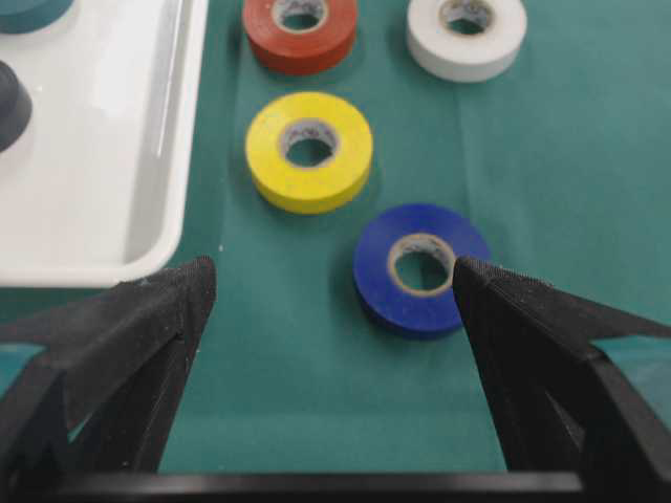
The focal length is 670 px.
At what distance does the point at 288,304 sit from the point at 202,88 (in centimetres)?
15.8

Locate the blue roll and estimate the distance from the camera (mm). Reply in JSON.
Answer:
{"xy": [418, 268], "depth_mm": 374}

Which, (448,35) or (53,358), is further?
(448,35)

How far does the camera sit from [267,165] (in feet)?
1.26

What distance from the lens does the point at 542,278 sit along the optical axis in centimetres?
37.3

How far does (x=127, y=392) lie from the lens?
0.443ft

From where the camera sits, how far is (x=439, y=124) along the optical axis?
41.6 cm

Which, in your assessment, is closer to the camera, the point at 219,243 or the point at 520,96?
the point at 219,243

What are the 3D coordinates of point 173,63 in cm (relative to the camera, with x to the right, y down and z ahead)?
(-9.9, -11.9, 43.2)

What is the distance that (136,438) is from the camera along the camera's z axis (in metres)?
0.13

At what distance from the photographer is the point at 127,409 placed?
0.435 ft

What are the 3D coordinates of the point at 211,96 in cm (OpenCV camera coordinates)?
(-7.3, -9.6, 42.6)

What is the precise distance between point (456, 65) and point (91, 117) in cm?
23.0

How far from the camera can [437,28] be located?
42.5cm

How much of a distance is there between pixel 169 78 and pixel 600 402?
0.39 m

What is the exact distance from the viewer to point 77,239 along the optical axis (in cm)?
38.2

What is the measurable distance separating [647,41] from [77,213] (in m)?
0.38
